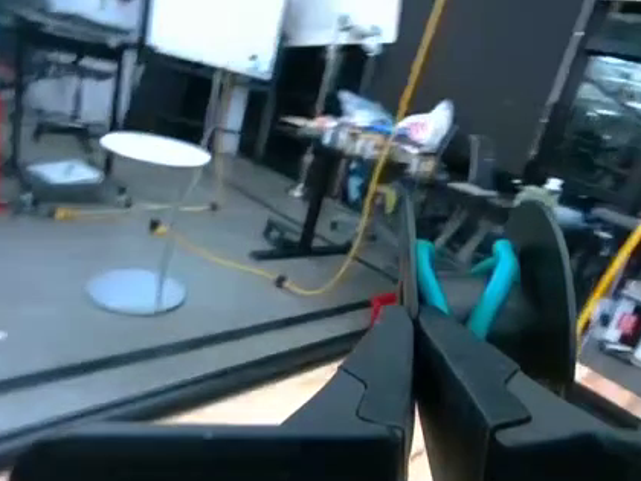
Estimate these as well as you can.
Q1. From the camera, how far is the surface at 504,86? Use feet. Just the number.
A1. 11.0

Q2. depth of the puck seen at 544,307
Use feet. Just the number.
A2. 0.4

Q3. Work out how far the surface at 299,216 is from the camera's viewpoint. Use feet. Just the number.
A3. 13.1

